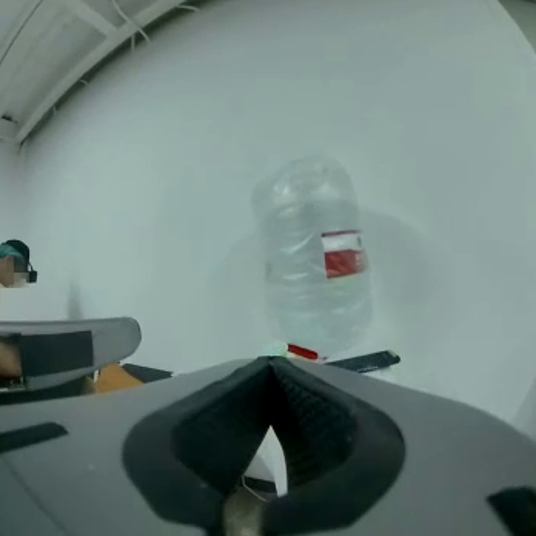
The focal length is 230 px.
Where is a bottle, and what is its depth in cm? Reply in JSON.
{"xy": [314, 256], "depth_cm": 49.0}
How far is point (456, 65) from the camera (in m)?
0.633
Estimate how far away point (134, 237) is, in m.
1.054
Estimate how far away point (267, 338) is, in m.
0.816
